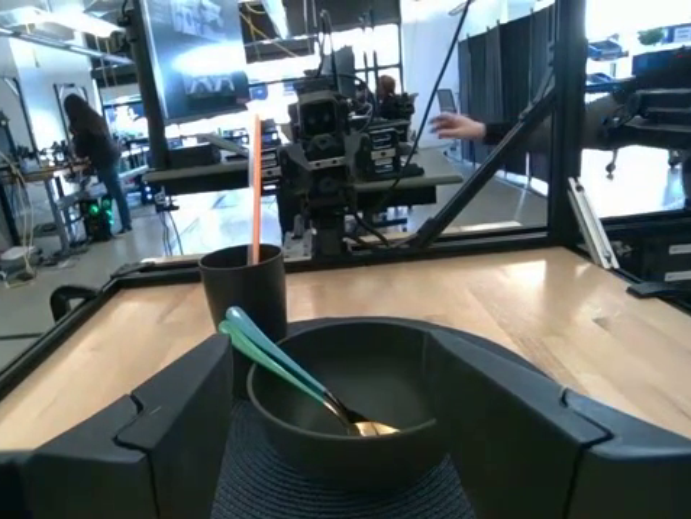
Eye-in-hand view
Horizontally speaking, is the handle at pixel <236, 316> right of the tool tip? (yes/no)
No.
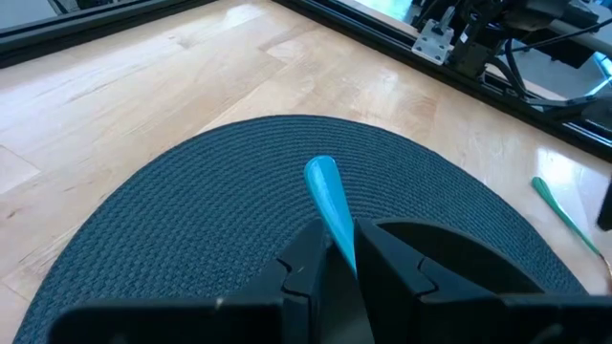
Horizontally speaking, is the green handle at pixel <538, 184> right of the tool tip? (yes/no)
Yes.
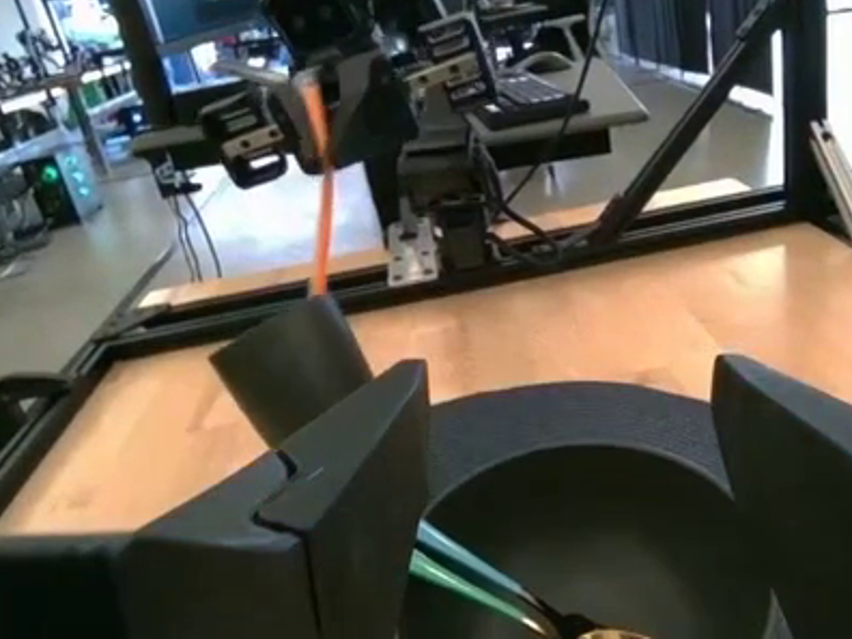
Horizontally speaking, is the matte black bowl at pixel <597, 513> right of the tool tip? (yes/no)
Yes.
